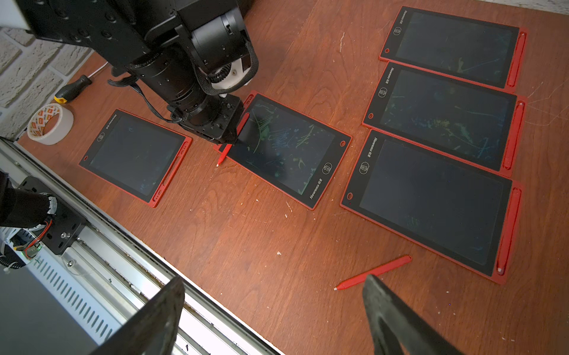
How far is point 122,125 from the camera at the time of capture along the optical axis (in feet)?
1.403

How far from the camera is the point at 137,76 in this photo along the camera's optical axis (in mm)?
215

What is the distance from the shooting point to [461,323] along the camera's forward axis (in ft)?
0.845

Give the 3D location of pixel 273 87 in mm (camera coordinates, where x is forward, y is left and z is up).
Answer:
(401, 7, 166)

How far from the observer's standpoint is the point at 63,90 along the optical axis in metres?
0.458

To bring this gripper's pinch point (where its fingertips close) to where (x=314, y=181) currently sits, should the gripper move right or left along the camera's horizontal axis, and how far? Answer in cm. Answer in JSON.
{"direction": "right", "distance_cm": 6.1}

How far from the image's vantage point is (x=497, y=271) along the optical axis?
10.56 inches

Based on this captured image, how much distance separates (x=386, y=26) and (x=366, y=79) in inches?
5.30

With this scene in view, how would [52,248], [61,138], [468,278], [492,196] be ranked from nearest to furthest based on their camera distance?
[468,278], [492,196], [52,248], [61,138]

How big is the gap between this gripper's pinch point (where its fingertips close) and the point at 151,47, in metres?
0.222

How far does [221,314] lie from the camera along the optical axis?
30.0 centimetres

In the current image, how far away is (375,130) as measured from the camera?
347mm

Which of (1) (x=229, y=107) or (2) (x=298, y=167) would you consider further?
(2) (x=298, y=167)

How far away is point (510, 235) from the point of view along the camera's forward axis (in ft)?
0.914

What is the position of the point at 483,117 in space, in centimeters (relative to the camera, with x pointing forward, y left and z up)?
(33.2, -34.5, 9.1)

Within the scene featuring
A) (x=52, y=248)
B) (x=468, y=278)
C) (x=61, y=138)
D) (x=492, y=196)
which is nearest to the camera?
(x=468, y=278)

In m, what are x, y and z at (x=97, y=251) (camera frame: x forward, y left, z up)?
(0.354, 0.321, -0.127)

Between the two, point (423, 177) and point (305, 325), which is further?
point (423, 177)

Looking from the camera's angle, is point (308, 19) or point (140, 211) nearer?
point (140, 211)

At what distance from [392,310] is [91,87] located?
0.679 m

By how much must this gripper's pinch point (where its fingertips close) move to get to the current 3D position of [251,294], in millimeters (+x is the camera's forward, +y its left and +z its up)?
(204, 39, -116)

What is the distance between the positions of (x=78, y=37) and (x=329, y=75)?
14.16 inches

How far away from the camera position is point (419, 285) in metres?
0.275

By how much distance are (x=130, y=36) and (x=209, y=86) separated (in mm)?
86

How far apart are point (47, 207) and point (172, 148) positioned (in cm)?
25.3

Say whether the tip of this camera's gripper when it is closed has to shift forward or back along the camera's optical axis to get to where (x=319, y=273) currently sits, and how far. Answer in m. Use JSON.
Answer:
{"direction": "forward", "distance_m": 0.200}

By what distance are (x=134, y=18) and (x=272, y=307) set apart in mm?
347
